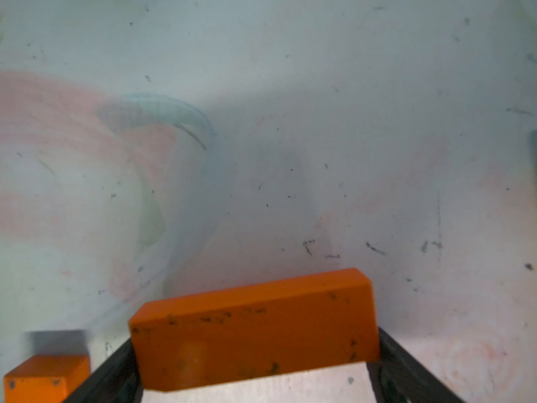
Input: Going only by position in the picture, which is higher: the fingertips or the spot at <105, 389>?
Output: the fingertips
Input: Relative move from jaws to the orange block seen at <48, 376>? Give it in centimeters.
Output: 8.9 centimetres left, 1.7 centimetres down and 0.6 centimetres back
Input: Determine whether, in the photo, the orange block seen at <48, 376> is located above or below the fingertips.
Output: below
